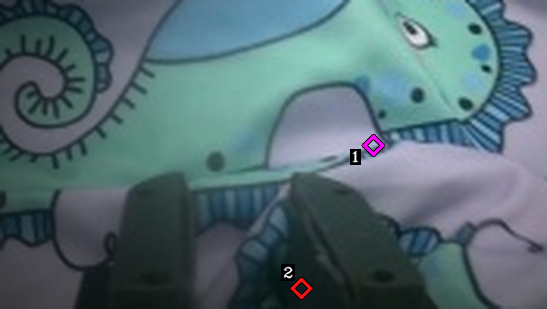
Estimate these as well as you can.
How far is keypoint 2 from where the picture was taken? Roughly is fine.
9 cm

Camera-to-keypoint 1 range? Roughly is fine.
10 cm

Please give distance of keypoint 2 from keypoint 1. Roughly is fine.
3 cm

